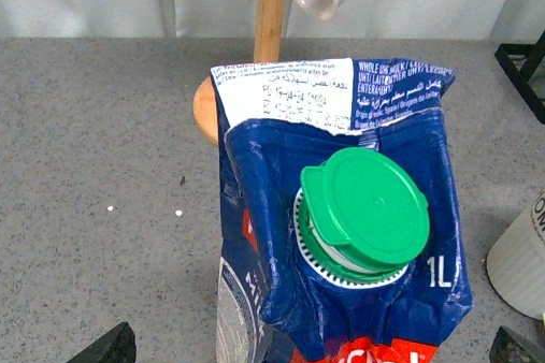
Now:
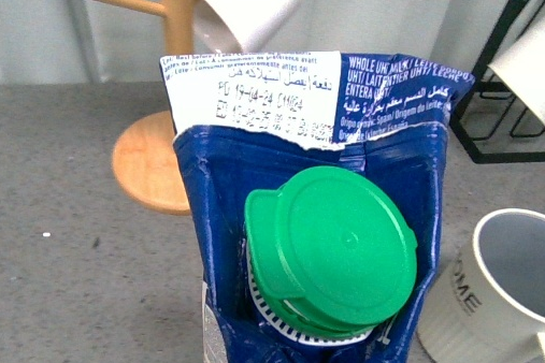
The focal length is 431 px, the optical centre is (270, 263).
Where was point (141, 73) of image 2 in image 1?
[214, 29]
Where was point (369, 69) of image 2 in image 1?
moved
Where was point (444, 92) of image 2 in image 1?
moved
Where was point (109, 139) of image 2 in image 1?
[187, 88]
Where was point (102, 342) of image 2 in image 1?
[194, 267]
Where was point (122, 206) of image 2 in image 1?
[204, 150]
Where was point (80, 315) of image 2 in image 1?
[172, 242]
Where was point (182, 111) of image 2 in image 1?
moved
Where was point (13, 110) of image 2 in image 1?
[97, 60]
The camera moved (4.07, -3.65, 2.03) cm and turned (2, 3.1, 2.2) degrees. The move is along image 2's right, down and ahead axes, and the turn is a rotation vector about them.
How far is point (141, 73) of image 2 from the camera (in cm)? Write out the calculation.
Match in image 1: (214, 29)
Lens distortion: small
Without the rotation = (214, 29) rotated by (-2, -3.1, -2.2) degrees = (183, 49)
Disparity in x = 183 - 141 = 42 px
Pixels from centre = 183 - 270 = -87 px
Depth = (focal length × move right - pixels from centre × move ahead) / disparity = (431 × 4.07 - (-87) × 2.03) / 42 = (1754.17 - (-176.61)) / 42 = 1930.78 / 42 = 46.0 cm
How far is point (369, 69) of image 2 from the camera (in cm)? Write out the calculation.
Match in image 1: it moved, so can't triangulate
Depth by eye ≈ 9.3 cm
